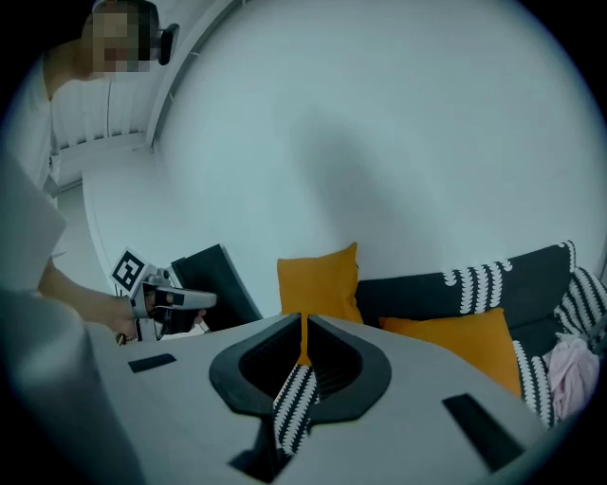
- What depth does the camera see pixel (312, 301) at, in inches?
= 20.5
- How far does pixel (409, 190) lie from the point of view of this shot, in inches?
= 15.7
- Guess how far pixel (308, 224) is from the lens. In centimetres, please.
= 62.8
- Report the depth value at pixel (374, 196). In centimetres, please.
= 46.3
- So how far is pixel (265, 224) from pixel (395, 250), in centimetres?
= 62.4
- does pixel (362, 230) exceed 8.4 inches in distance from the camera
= Yes.
